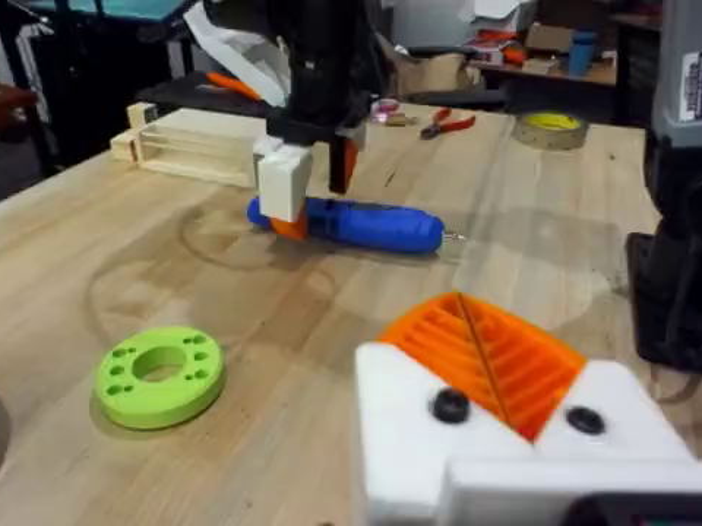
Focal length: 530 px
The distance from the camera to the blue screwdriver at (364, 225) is 52 centimeters.
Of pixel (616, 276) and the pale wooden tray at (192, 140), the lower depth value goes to pixel (616, 276).
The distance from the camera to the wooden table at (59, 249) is 54 centimeters.
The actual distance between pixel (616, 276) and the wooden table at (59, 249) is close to 55 centimeters.
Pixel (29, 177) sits 285 centimeters from the camera.
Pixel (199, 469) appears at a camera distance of 32 centimeters.
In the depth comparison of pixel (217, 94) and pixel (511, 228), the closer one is pixel (511, 228).
